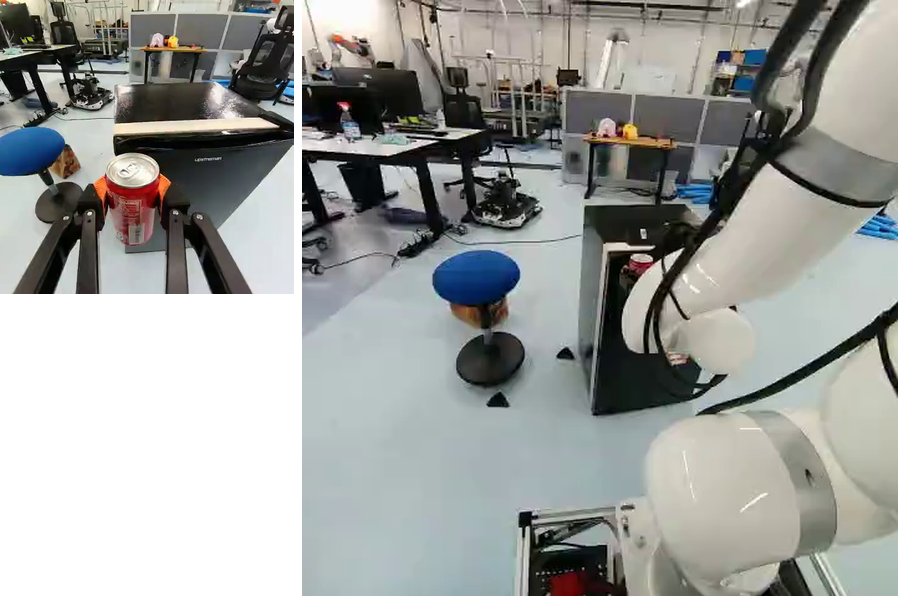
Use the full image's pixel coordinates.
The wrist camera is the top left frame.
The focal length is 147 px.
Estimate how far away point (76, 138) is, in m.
1.703
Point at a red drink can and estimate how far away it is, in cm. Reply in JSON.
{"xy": [130, 211], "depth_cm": 14.6}
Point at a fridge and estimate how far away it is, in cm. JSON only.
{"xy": [205, 174], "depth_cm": 41.9}
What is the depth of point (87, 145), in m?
1.598
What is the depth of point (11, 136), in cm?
66.7
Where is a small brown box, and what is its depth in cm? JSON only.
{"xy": [65, 162], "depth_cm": 117.1}
